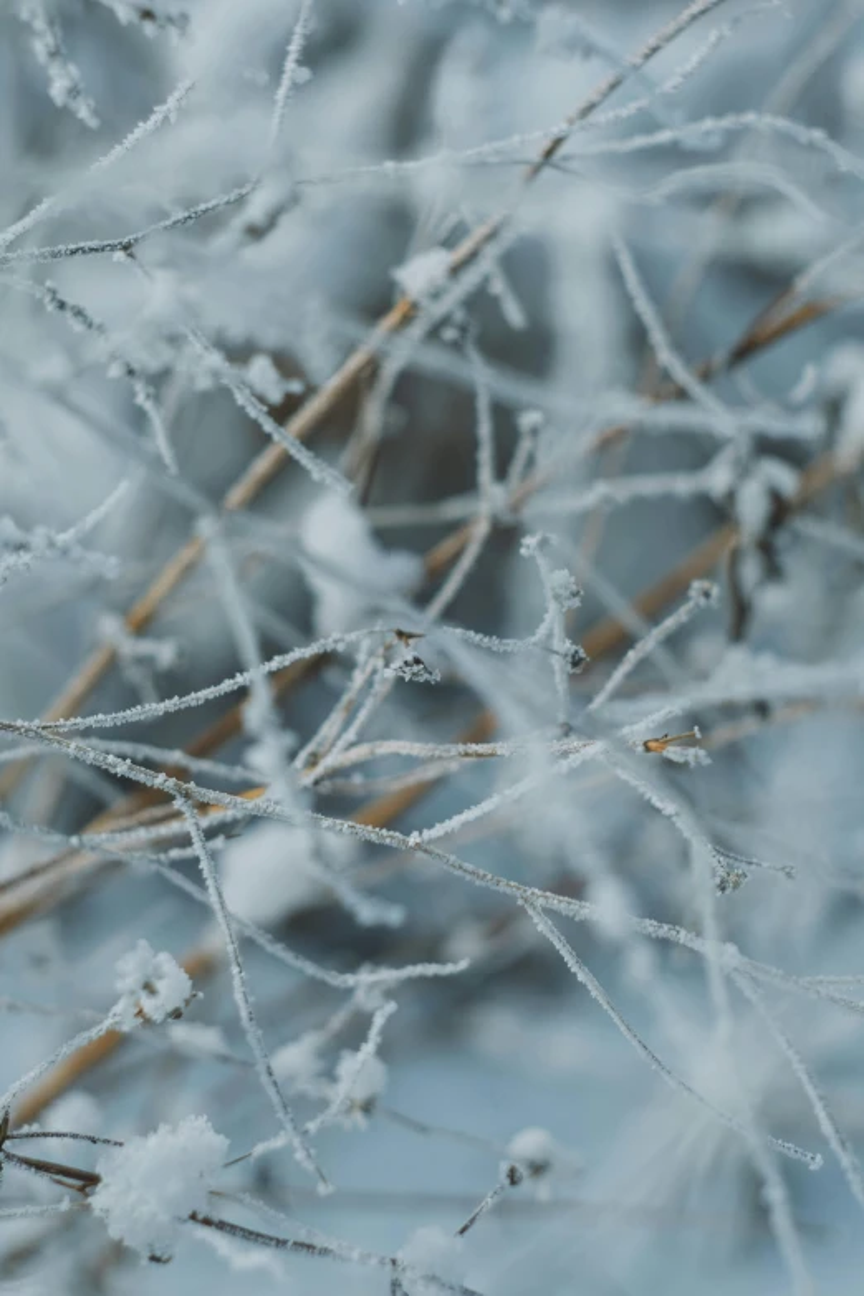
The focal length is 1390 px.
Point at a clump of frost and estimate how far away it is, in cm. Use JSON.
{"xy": [158, 1184], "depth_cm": 18.6}
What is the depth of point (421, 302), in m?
0.243
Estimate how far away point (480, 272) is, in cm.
23.7
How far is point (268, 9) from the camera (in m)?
0.251
